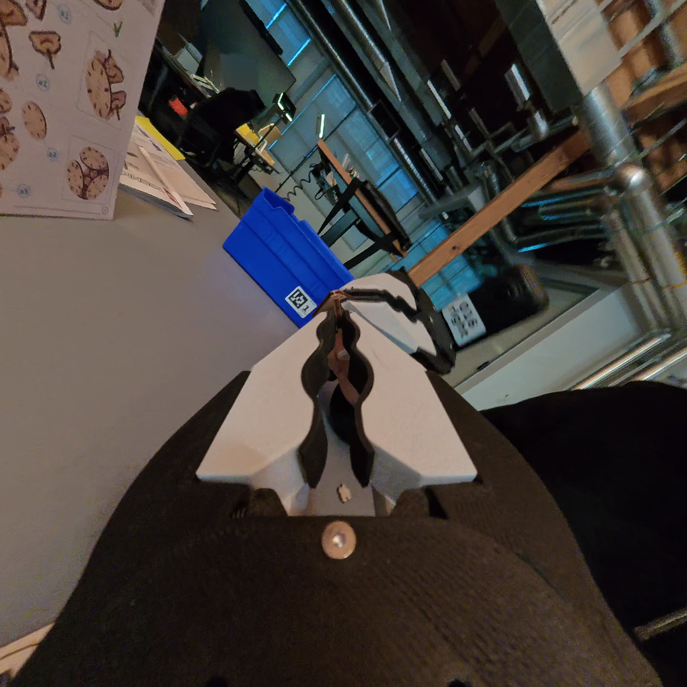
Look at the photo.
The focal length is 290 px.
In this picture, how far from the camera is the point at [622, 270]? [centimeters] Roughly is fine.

279

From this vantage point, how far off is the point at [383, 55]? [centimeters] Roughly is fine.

412

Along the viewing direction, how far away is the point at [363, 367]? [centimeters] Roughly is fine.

10

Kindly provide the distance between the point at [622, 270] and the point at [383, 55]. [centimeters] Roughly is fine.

423

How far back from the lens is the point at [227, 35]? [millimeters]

4553

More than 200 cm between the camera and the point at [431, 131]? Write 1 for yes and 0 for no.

1

